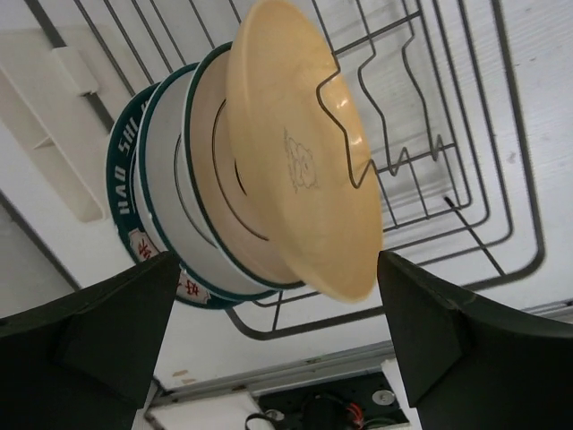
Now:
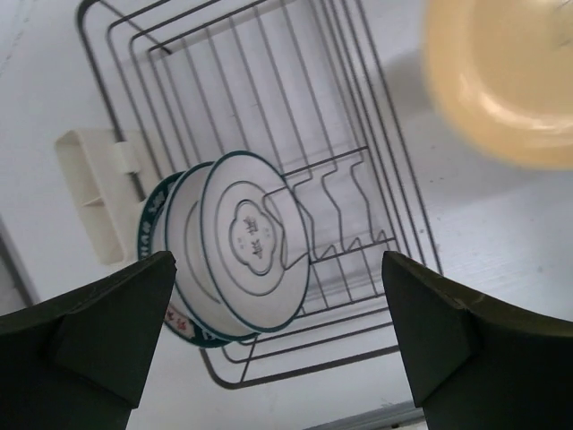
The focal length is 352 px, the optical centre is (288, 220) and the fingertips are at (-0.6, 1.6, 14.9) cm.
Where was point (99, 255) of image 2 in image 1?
[74, 211]
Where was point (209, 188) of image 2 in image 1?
[198, 111]
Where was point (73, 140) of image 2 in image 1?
out of view
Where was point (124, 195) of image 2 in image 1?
[83, 127]
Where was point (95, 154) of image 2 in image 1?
[20, 73]
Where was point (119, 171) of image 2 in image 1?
[69, 92]
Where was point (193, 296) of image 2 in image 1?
[195, 253]
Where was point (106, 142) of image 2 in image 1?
[36, 50]
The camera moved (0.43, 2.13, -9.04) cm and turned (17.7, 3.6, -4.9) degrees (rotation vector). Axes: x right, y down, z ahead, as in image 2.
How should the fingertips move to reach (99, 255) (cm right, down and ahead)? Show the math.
Same point in image 1: (74, 211)
Lens distortion: small
Corrected for the turn = (74, 211) rotated by (-17.7, -3.6, 4.9) degrees = (31, 303)
Parallax in x = 31 - 99 = -68 px
Pixels from centre = 31 - 288 = -257 px
Depth = (focal length * move right - pixels from centre * move ahead) / parallax = (352 * 0.43 - (-257) * (-9.04)) / (-68) = (151.36 - 2323.28) / (-68) = -2171.92 / (-68) = 31.9 cm
Right of the camera ~ -17.3 cm
Down from the camera ~ 3.3 cm
From the fingertips = (right, down, depth) - fingertips = (-17.3, 3.3, 31.9) - (-0.6, 1.6, 14.9) = (-16.7, 1.7, 17.0) cm
Between the fingers? no
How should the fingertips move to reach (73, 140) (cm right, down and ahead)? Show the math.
Same point in image 1: out of view, so can't triangulate
Depth by eye ~ 30.6 cm
Right of the camera ~ -19.0 cm
Down from the camera ~ -7.0 cm
From the fingertips = (right, down, depth) - fingertips = (-19.0, -7.0, 30.6) - (-0.6, 1.6, 14.9) = (-18.4, -8.6, 15.7) cm
Between the fingers? no
